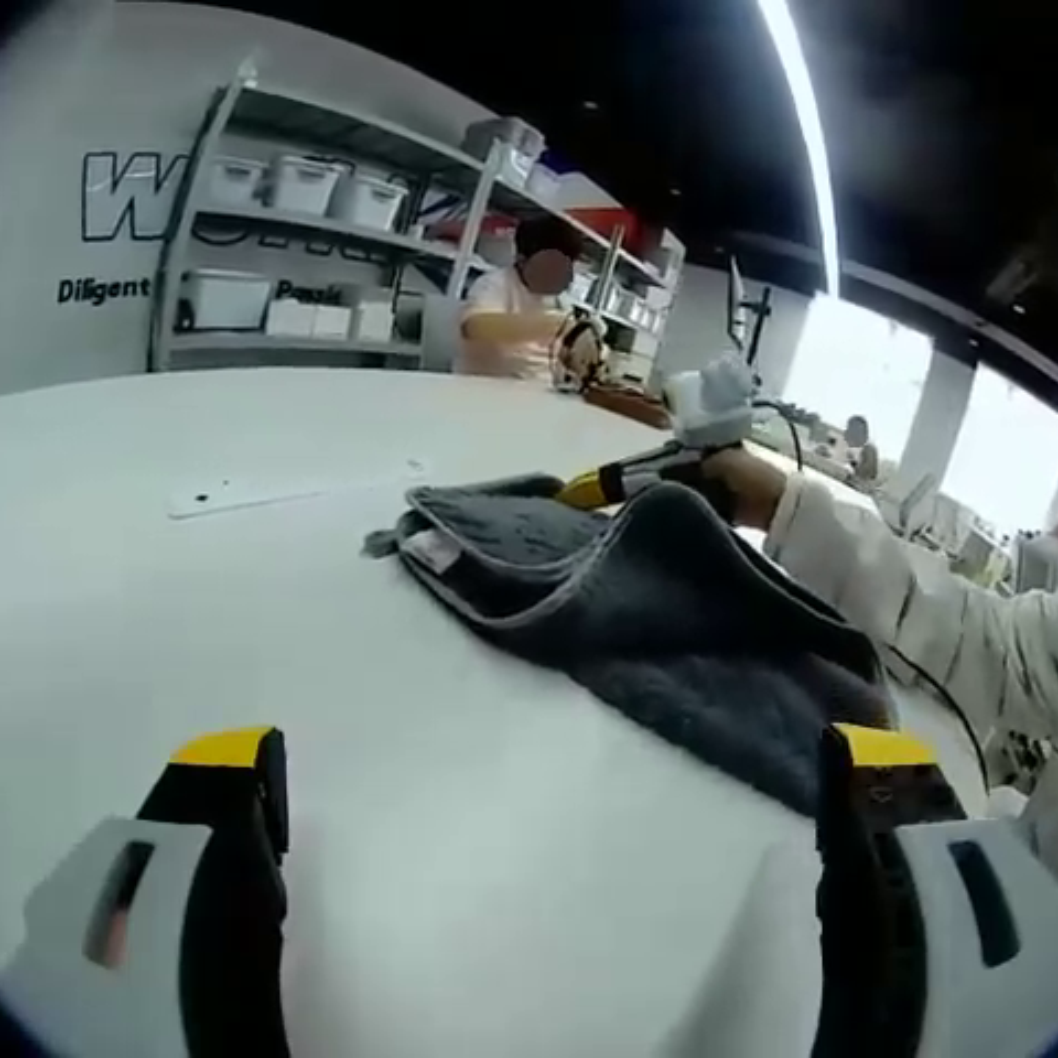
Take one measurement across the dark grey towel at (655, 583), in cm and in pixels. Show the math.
True span ≈ 11.6 cm
Endpoints: (595, 692), (702, 499)
Span in pixels = sqrt((702 - 595)^2 + (692 - 499)^2) = 221 px
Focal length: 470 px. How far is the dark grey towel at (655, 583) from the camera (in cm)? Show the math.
Distance from the camera = focal length * true span / span in pixels = 470 * 11.6 / 221 = 24.7 cm
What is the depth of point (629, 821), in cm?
15.9
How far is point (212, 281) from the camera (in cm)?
142.1
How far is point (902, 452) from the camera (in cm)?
433.4
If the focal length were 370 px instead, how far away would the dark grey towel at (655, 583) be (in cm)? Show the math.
Distance from the camera = focal length * true span / span in pixels = 370 * 11.6 / 221 = 19.4 cm
